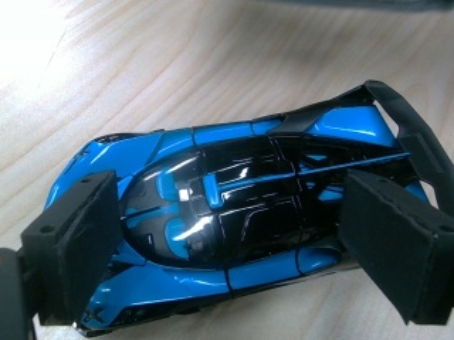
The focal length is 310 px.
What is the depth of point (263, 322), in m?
0.115
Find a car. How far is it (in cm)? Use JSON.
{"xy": [230, 189], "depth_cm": 9.9}
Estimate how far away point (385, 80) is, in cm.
17.2
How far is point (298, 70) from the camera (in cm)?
17.1
